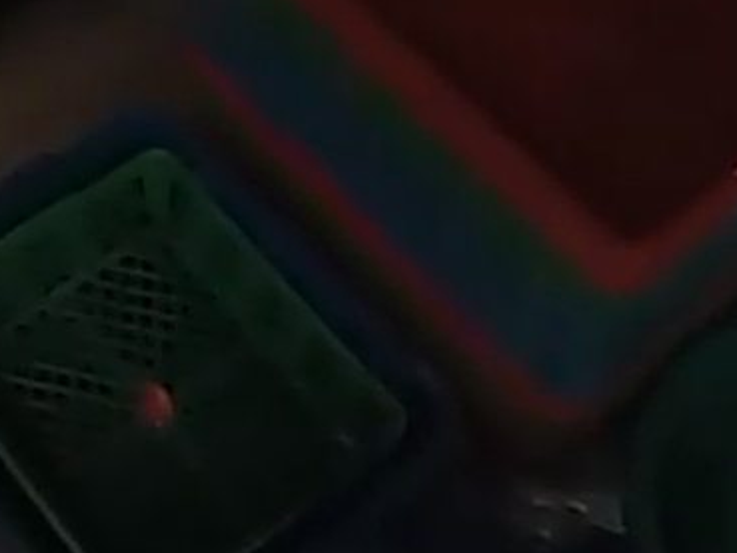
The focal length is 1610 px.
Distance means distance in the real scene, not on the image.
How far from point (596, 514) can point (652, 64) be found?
33.2 cm

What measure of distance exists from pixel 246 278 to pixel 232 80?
137mm

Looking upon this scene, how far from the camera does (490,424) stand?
1073 mm

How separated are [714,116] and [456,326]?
0.684ft

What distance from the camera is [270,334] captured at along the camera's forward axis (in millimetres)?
1095

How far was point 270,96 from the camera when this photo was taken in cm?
106.7

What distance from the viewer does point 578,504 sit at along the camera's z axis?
43.79 inches

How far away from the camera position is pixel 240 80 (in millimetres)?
1066

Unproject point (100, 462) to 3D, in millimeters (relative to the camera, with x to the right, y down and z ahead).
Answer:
(-177, 123, 1067)

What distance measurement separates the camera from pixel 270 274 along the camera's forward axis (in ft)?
3.566

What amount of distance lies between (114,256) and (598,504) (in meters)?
0.377

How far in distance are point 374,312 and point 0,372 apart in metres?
0.256

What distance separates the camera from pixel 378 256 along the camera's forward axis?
1.041m

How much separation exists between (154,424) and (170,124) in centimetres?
20.3

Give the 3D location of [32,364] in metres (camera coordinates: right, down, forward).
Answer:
(-0.229, 0.060, 1.095)

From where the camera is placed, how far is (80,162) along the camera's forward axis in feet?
3.509

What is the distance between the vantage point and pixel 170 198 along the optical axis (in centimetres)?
110.8

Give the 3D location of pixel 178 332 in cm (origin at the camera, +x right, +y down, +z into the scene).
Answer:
(-13.2, 3.9, 111.5)
